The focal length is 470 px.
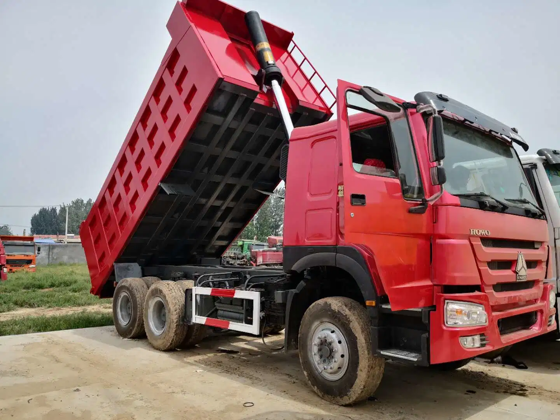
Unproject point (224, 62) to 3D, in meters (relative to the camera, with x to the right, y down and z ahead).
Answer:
(-0.66, -1.74, 5.58)

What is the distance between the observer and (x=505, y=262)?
416cm

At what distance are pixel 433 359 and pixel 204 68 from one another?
4.04 meters

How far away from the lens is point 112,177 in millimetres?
7562

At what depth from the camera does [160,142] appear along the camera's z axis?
21.2 ft

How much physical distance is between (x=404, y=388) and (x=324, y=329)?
3.97ft

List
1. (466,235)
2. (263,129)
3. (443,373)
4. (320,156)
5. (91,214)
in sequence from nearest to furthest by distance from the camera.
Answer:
(466,235), (320,156), (443,373), (263,129), (91,214)

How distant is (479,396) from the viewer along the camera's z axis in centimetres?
456

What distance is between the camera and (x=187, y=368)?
18.5 feet

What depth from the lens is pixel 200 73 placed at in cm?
571

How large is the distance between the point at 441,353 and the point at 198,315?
3.32 meters

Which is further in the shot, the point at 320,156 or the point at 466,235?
the point at 320,156

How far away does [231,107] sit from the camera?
5.86 m

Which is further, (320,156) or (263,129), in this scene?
(263,129)

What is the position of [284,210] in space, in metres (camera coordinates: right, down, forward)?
(0.04, 0.01, 4.98)

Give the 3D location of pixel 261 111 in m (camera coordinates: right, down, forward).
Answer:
(-0.24, -1.27, 6.07)

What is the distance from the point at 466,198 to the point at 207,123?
3.36 m

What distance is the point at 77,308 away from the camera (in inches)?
456

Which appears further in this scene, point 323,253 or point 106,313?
point 106,313

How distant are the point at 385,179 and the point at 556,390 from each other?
2851 mm

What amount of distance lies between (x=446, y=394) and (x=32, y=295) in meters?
12.4

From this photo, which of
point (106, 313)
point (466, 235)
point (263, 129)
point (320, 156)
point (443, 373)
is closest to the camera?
point (466, 235)

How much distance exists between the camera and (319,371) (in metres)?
4.39
